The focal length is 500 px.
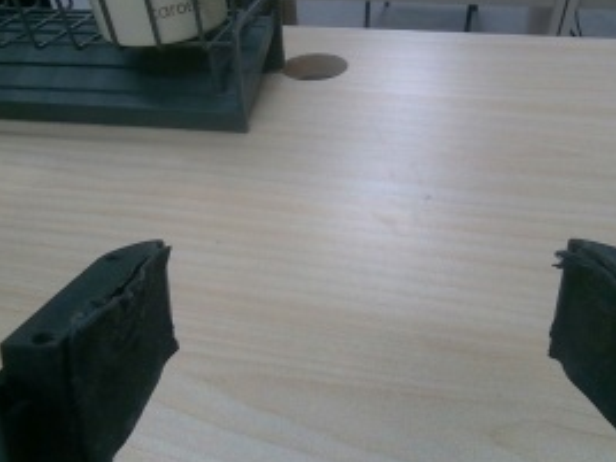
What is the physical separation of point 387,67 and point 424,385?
268mm

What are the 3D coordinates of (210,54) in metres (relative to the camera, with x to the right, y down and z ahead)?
(-0.056, -0.102, 0.289)

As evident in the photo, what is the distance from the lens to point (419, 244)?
8.82 inches

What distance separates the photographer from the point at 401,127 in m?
0.30

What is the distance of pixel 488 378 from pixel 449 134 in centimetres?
16.7

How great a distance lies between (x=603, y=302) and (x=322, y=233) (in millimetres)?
158

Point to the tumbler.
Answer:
(164, 3)

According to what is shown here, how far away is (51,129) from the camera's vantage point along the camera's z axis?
32.0cm

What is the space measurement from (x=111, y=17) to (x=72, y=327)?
10.24 inches

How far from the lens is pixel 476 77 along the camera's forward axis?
355mm

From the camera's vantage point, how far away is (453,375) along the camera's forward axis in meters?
0.17

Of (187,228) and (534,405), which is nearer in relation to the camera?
(534,405)

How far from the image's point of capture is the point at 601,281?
82 mm

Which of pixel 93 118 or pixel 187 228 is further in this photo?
pixel 93 118

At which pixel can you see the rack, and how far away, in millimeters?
(93,83), 319 millimeters

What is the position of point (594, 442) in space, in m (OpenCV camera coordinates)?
(0.089, 0.066, 0.152)

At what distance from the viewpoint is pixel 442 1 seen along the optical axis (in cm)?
146.9

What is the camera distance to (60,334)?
64 mm

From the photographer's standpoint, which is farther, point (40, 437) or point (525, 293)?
point (525, 293)
